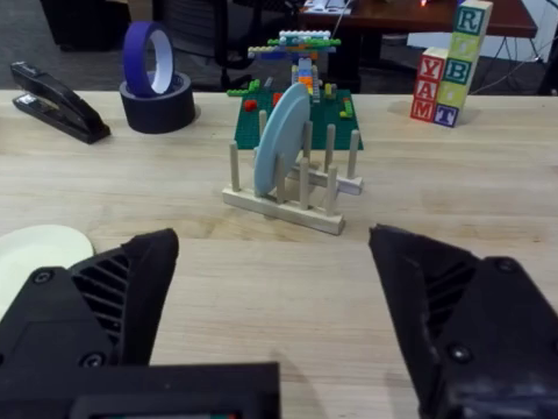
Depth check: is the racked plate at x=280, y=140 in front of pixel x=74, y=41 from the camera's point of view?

yes

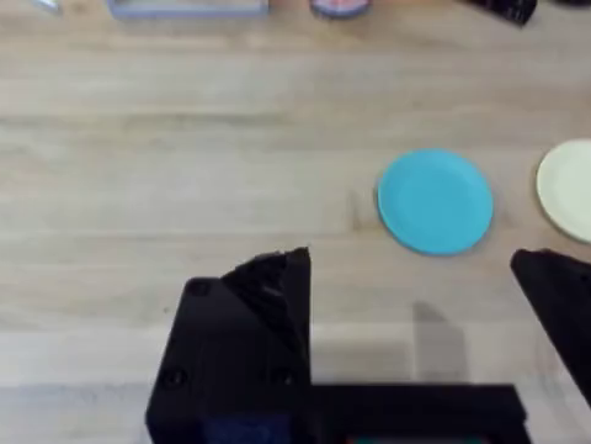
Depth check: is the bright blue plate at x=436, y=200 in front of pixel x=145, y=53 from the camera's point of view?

yes

